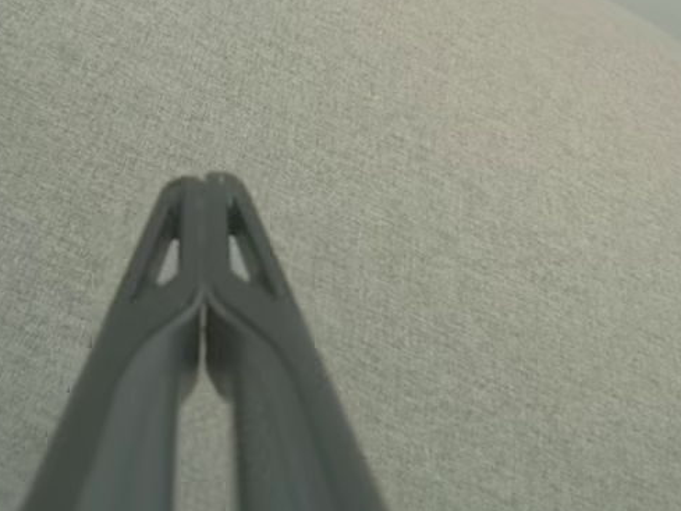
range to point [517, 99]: 13 in.
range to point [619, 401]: 11 in.
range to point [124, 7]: 9 in.
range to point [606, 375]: 11 in.
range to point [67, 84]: 8 in.
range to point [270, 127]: 10 in.
